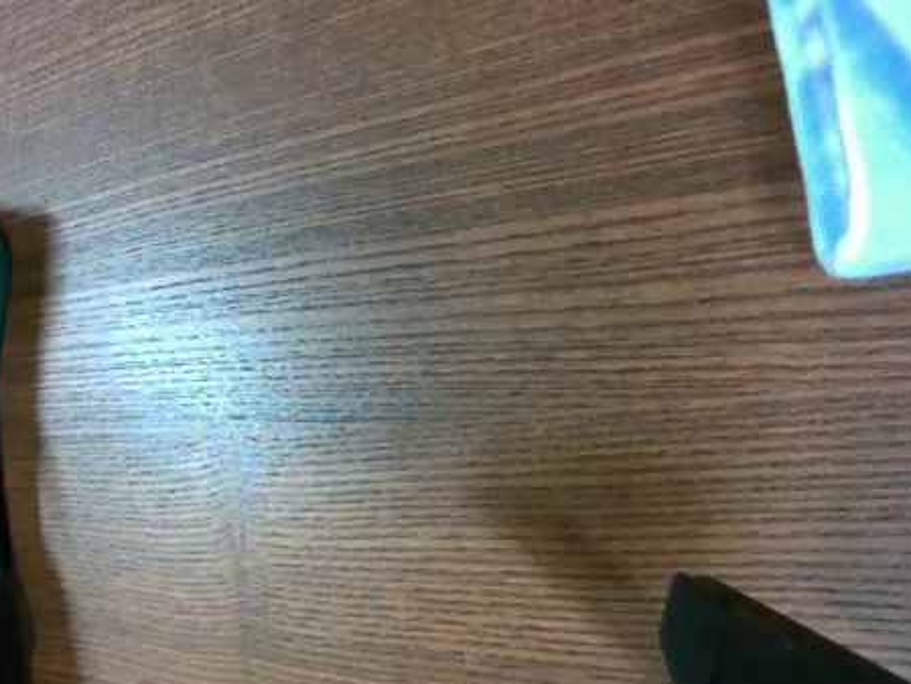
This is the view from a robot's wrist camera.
For someone facing the lens head-on, which arm, right or left, could reach the fabric at (899, 63) without crossing their body? Return JSON.
=> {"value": "left"}
In the picture, is moving to the fabric at (899, 63) from the centre a move towards or away from the right edge? Return JSON.
=> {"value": "towards"}
